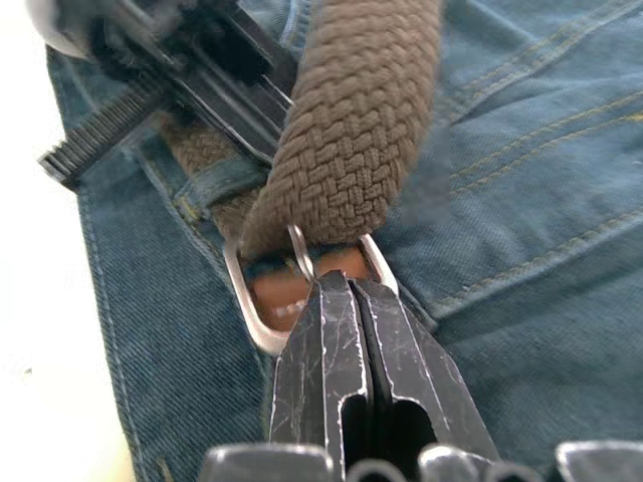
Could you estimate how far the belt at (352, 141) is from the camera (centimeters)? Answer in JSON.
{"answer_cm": 8.9}

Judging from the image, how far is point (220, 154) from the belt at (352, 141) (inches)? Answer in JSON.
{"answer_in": 2.5}

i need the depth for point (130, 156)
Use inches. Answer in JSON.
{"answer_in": 6.1}

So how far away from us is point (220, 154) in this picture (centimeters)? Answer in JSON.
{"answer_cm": 13.5}

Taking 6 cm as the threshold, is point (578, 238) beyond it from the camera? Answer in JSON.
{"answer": true}

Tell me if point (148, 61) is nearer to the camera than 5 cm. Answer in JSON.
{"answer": false}

